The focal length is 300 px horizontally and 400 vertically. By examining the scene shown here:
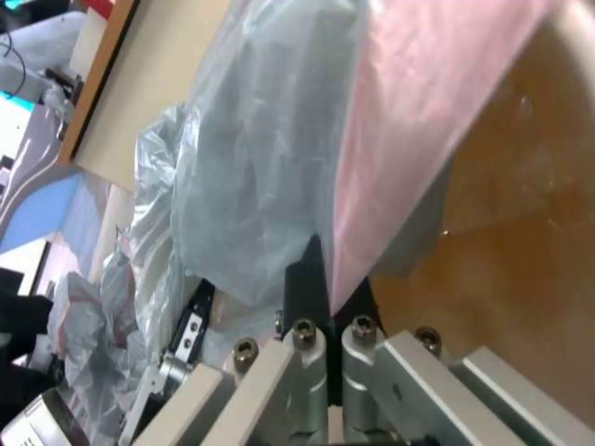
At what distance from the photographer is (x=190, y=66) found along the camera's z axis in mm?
384

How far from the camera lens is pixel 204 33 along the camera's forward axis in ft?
1.165

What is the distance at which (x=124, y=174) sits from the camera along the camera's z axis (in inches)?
20.19

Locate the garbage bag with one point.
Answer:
(383, 124)
